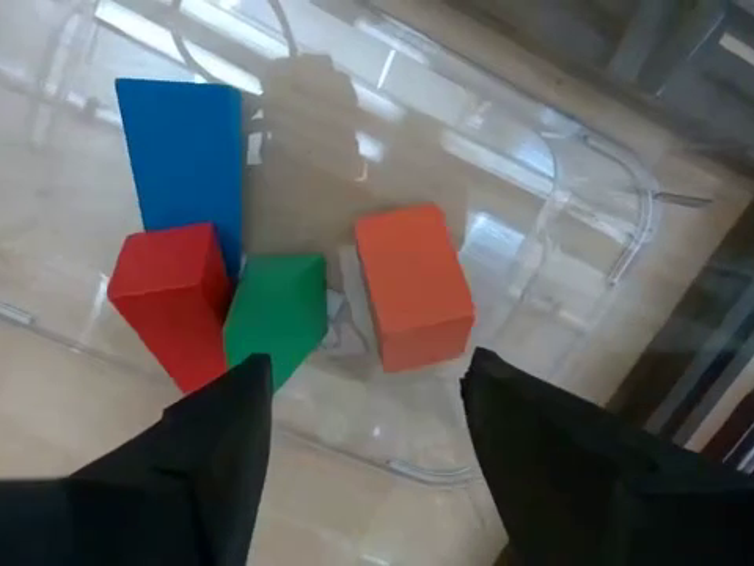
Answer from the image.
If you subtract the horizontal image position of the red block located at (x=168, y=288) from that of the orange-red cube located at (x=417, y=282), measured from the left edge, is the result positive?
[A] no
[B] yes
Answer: B
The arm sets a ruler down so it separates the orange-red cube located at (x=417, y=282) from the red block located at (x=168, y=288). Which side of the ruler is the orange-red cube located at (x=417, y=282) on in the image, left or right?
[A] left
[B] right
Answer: B
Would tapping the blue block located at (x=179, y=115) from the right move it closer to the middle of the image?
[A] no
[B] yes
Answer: A
